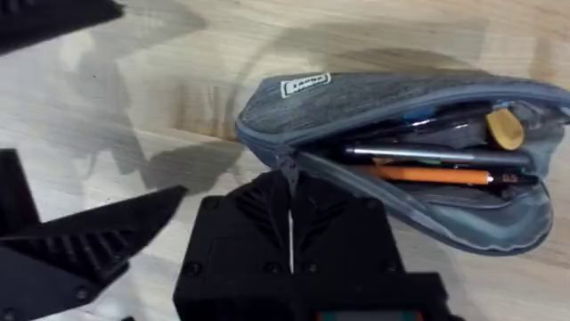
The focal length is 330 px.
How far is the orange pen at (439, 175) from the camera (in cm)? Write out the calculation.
Real size ≈ 9.1 cm
Endpoints: (366, 171), (492, 178)
Size in the image = √((492 - 366)² + (178 - 171)²) = 126 px
Distance from the camera = focal length · real size / size in the image = 330 · 9.1 / 126 = 23.8 cm
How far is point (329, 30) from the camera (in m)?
0.268
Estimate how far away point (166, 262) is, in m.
0.335
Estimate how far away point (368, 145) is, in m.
0.241
